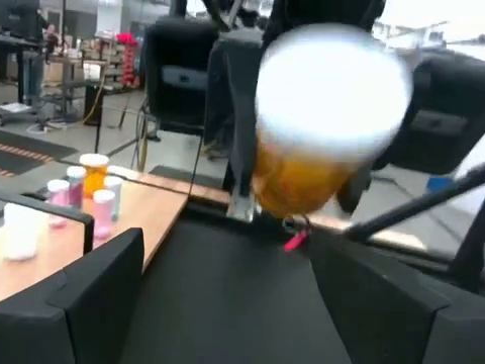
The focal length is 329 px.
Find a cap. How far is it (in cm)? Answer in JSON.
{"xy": [332, 86], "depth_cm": 9.7}
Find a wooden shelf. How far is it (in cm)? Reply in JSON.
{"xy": [146, 217], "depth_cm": 52.2}
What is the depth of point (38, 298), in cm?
6.1
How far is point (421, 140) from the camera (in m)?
0.181
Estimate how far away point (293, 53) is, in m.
0.104
